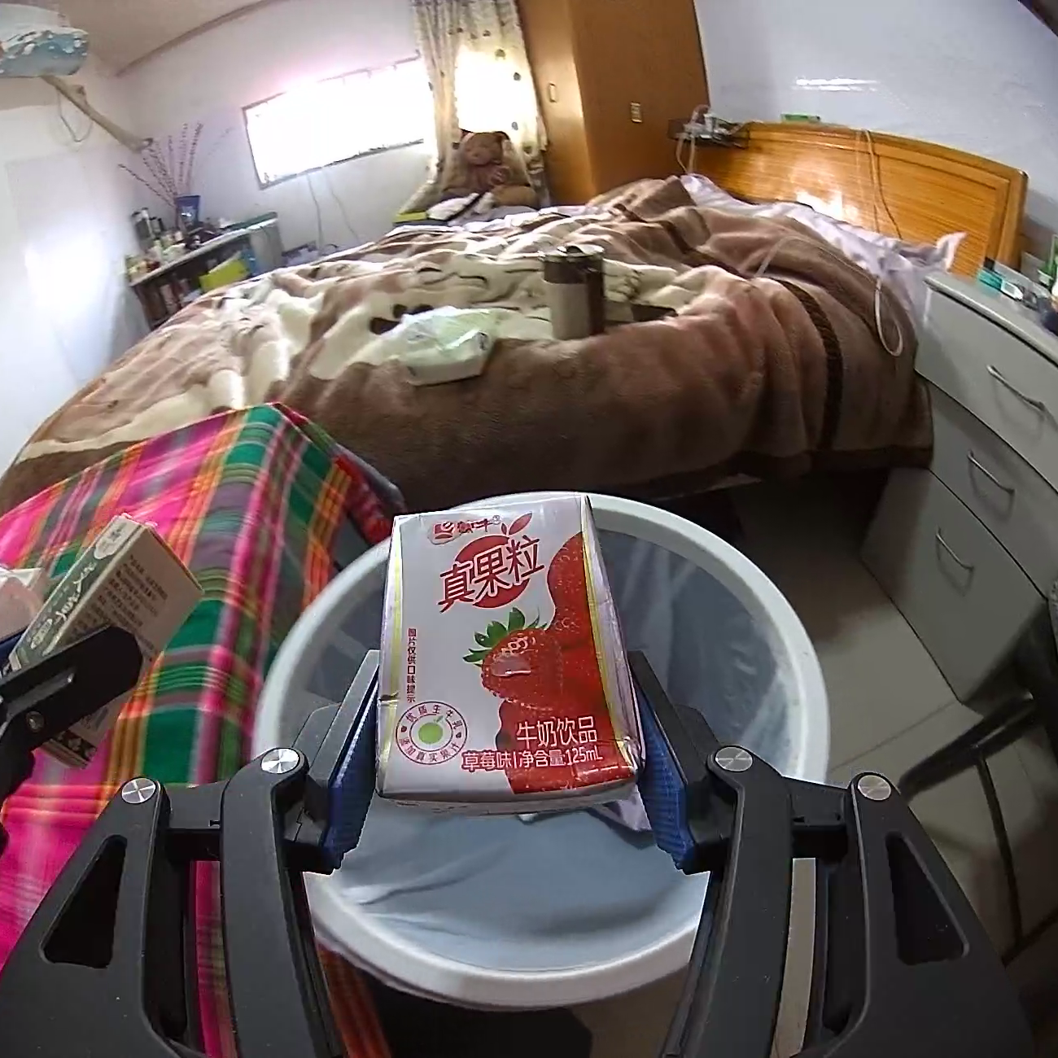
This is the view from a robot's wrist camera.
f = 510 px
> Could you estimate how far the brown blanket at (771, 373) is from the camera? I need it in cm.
54 cm
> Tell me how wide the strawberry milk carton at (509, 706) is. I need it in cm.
5 cm
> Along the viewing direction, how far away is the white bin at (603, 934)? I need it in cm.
14 cm
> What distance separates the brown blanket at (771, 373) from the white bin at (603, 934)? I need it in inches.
24 in
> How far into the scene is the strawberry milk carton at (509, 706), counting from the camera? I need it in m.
0.10 m
